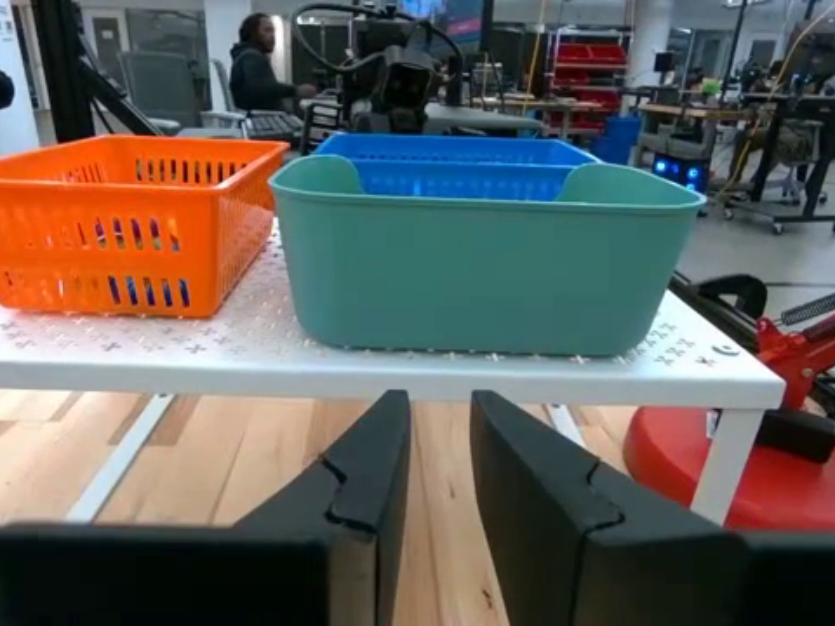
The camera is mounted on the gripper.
(1) Estimate how much forward motion is left before the fingertips draw even with the teal tray located at (480, 275).
Solution: 9.1 centimetres more.
(2) Distance of the orange bin located at (113, 225) from the gripper fingertips?
Solution: approx 16.3 centimetres
(3) quick check: the teal tray located at (480, 275) left or right of the tool tip
Solution: I'd say right.
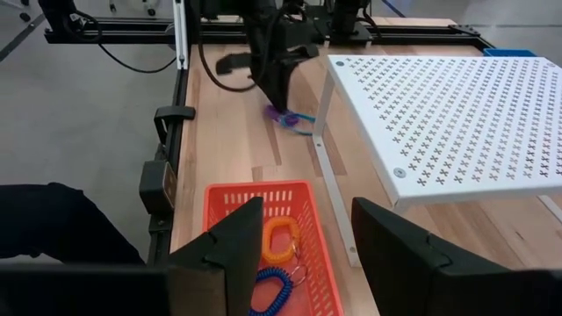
(4) Estimate how much forward motion is left before the fingertips draw even with the orange tray located at (287, 196).
Solution: 18.9 centimetres more.
(5) Distance of the blue coil located at (270, 272) from the gripper fingertips?
Solution: approx 20.5 centimetres
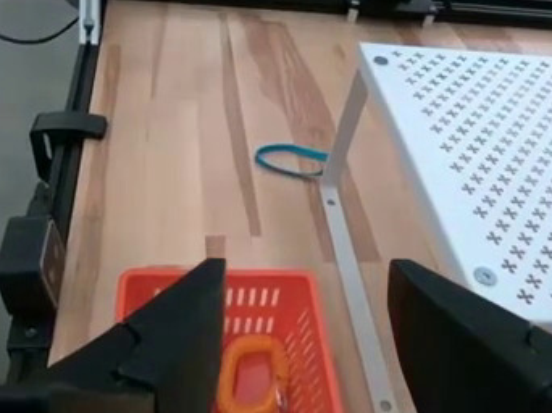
(6) Estimate how much forward motion is left before the fingertips draw even with the orange tray located at (275, 308).
Solution: 17.7 centimetres more.
